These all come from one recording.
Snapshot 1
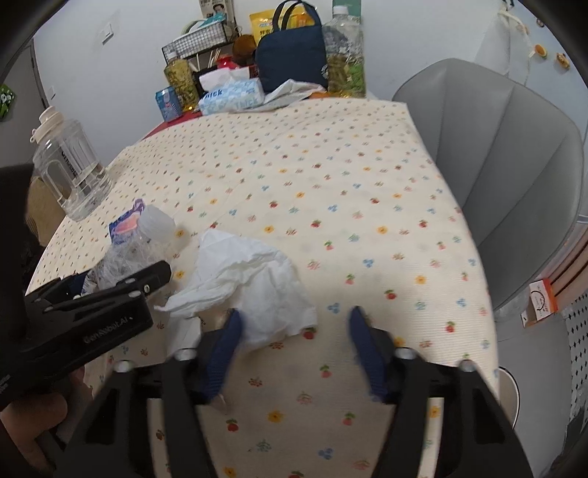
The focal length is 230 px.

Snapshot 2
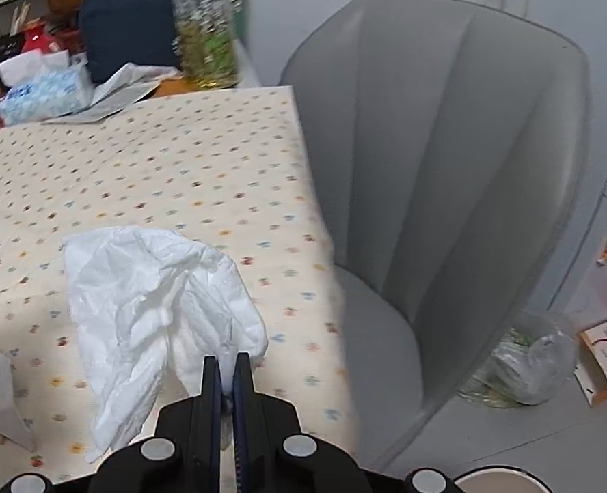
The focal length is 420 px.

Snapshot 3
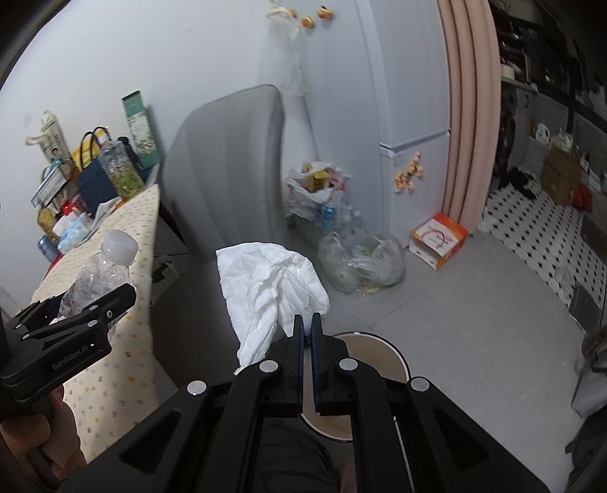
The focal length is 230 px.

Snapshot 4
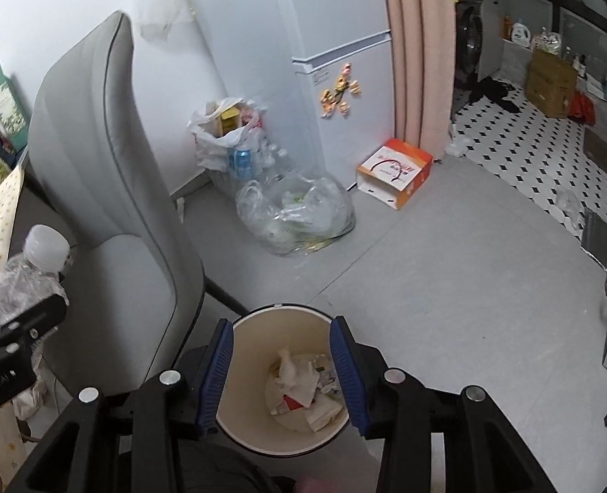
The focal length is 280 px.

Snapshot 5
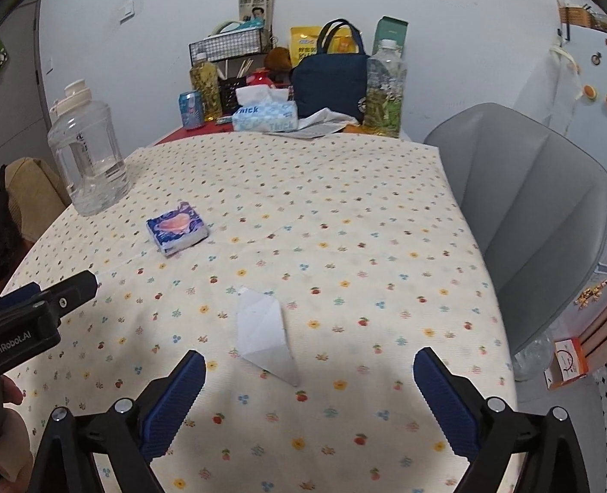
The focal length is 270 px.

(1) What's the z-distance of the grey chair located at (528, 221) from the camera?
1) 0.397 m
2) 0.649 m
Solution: 1
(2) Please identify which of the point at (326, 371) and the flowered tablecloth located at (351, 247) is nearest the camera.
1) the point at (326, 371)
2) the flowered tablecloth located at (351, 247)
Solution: 1
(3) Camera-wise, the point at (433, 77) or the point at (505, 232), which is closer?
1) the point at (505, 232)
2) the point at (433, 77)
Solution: 1
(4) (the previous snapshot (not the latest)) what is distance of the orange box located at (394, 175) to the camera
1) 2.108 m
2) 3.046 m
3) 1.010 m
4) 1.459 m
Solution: 3
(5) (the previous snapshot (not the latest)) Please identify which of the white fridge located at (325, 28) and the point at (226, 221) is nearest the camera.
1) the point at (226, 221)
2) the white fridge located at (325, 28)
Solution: 2
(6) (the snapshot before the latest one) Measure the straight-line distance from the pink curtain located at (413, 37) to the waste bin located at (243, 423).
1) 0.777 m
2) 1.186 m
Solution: 2
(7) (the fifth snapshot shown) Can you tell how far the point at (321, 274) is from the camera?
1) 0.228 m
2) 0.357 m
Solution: 1
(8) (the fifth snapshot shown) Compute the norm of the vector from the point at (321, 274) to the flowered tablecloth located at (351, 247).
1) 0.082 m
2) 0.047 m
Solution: 2
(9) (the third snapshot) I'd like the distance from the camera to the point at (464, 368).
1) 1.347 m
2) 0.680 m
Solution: 2
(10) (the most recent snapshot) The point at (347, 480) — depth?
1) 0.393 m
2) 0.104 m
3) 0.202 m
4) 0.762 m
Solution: 2
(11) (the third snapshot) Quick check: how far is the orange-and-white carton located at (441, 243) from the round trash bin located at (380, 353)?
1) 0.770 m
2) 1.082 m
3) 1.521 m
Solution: 1
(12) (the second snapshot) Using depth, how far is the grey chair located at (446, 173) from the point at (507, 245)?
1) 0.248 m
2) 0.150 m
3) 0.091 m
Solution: 2
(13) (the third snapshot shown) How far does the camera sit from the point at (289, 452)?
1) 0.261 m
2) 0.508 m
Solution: 1
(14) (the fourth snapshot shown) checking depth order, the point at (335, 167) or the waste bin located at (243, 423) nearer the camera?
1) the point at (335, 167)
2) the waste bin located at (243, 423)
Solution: 2
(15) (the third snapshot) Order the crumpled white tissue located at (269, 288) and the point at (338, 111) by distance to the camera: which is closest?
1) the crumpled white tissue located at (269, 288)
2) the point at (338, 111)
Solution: 1
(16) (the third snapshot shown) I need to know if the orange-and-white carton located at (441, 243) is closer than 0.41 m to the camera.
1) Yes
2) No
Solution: 2
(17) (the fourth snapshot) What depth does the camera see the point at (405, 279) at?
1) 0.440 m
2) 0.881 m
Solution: 2
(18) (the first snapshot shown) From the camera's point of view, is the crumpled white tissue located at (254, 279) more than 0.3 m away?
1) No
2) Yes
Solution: 1
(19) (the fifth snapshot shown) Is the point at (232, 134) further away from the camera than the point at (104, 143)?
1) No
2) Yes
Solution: 2
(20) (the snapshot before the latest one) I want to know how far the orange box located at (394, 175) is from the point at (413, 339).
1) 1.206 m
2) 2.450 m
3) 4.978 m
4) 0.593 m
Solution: 4
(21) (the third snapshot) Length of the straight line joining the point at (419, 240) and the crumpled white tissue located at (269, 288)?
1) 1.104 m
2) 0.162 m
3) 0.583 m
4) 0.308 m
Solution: 1
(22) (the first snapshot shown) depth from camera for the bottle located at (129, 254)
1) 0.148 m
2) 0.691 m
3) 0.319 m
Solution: 1
